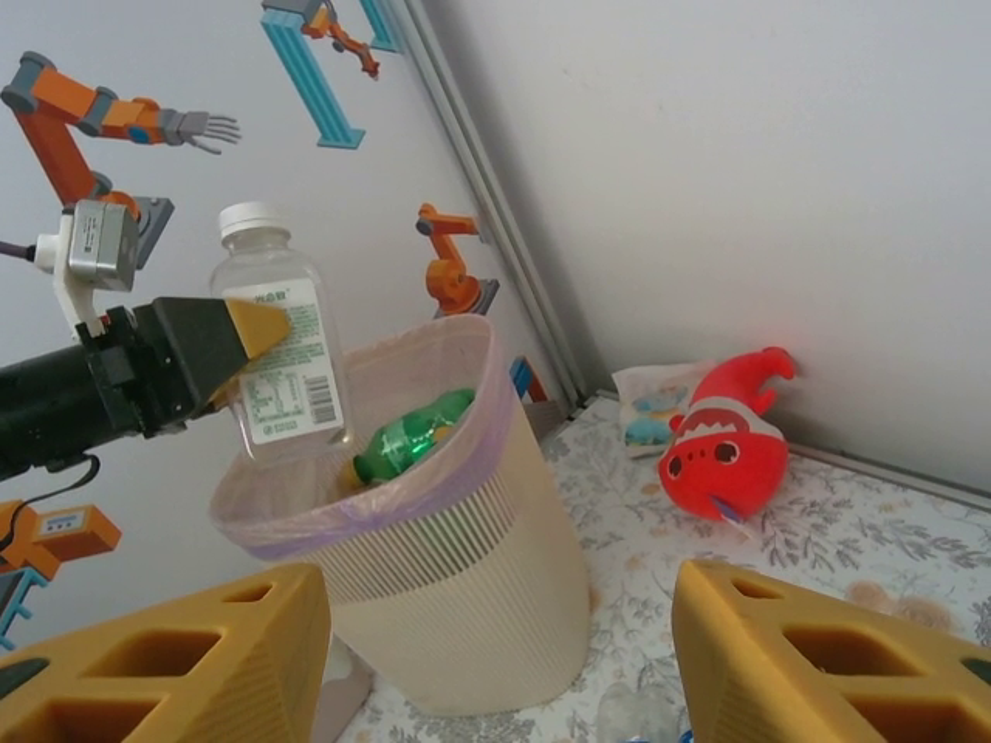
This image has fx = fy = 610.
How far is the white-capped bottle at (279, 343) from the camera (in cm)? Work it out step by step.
True span ~ 15.8 cm
Edge pixels: (255, 202), (299, 457)
Apparent span = sqrt((299 - 255)**2 + (457 - 202)**2) = 259 px
Distance = focal length * true span / apparent span = 610 * 15.8 / 259 = 37.2 cm
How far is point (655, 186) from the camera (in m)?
0.68
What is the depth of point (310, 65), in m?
0.67
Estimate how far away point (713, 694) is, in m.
0.08
